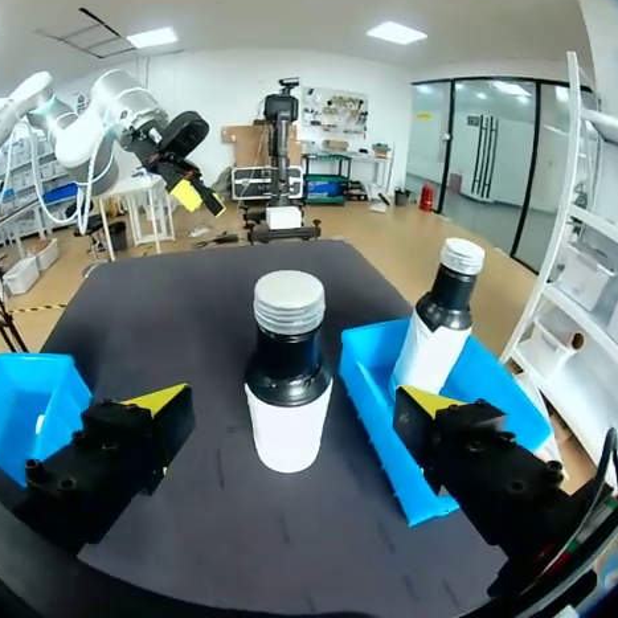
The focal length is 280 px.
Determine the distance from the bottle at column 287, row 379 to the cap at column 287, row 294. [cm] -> 5.6 cm
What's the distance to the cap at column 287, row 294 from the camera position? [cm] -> 15.0 cm
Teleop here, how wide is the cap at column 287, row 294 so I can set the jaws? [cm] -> 3.7 cm
